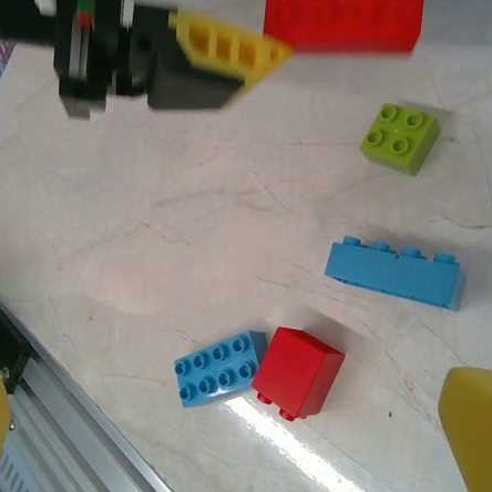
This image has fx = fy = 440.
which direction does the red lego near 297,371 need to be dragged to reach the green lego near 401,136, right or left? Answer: right
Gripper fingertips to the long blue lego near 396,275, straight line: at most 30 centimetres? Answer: Yep
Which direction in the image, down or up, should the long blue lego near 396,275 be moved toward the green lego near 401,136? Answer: up
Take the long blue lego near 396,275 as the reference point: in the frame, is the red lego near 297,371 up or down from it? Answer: down
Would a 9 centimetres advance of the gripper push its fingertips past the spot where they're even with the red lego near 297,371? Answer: Nope
